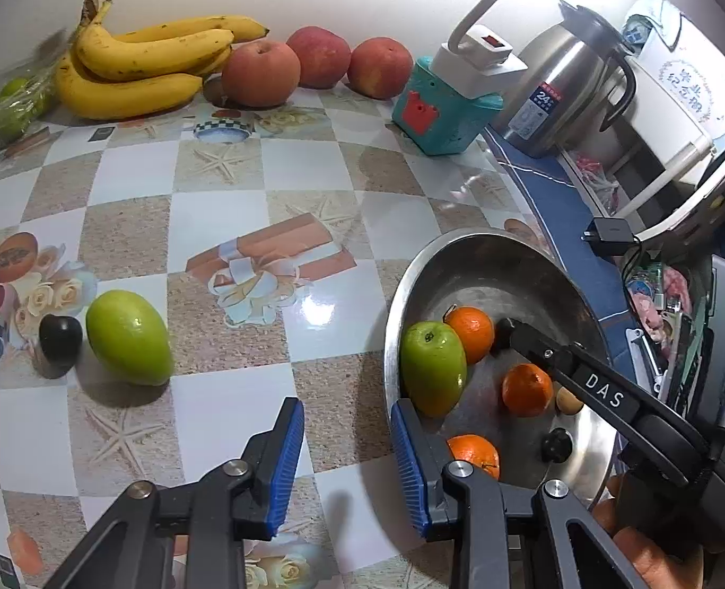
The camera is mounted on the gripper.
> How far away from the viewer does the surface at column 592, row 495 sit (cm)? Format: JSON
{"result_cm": 16.7}
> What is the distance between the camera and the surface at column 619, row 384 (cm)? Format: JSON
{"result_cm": 9.6}
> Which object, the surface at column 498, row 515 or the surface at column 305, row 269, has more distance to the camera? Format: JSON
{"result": "surface at column 305, row 269"}
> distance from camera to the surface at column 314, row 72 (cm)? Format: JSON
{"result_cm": 28.4}
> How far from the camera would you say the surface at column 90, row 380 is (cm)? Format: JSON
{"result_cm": 12.7}
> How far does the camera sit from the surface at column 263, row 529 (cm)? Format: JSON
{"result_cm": 5.6}
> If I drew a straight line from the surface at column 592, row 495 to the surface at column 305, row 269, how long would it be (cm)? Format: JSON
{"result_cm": 27.4}
